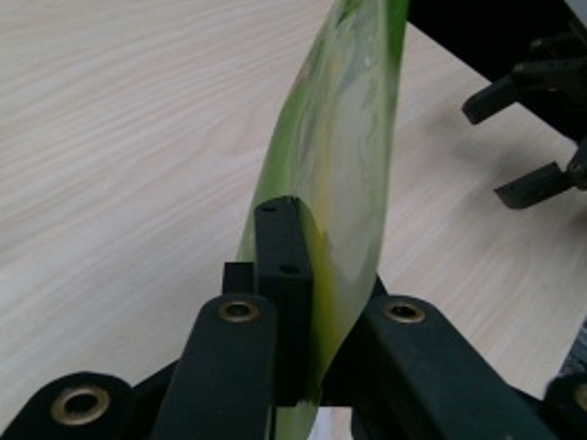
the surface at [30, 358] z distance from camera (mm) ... 209
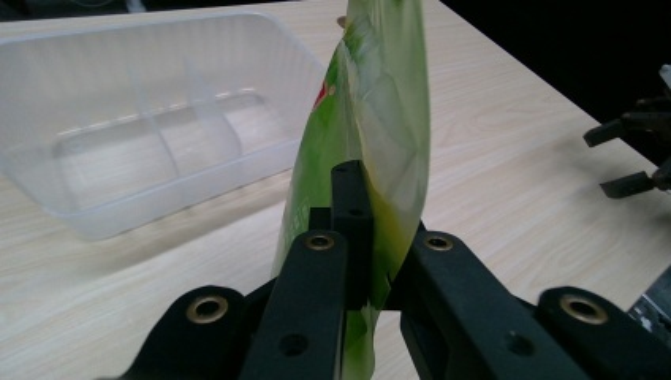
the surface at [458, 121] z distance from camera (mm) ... 458
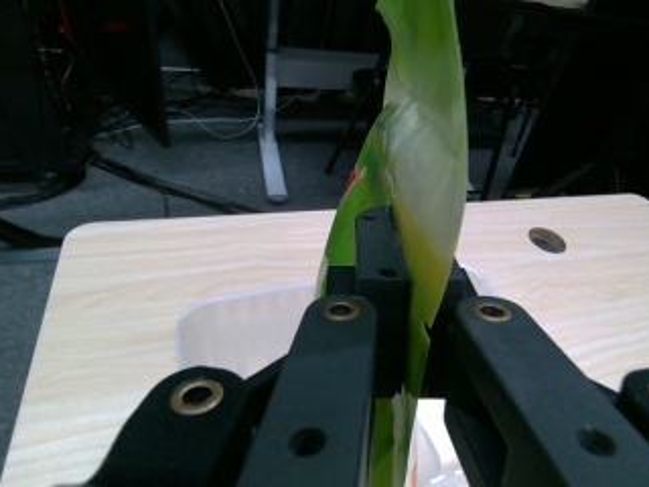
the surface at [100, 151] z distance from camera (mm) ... 1600
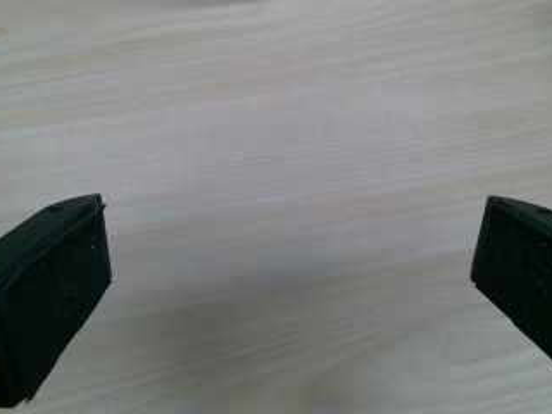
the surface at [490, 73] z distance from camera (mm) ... 174
